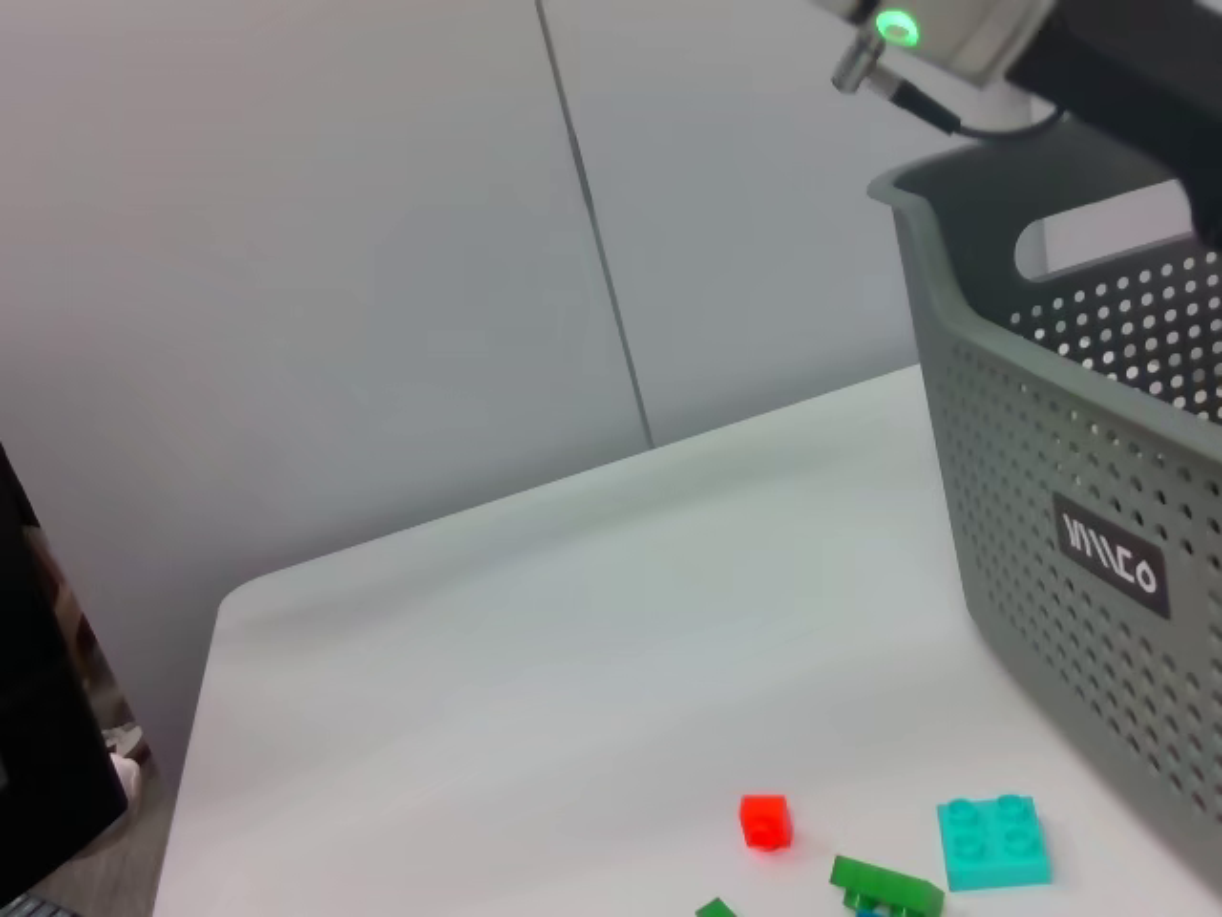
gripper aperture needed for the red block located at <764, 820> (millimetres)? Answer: approx. 17 millimetres
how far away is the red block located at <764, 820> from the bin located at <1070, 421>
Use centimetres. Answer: approx. 17.3 centimetres
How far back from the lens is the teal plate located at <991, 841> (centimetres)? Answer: approx. 37.7 centimetres
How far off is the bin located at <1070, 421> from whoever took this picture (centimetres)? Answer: approx. 33.8 centimetres
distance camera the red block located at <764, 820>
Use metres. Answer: approx. 0.407 metres
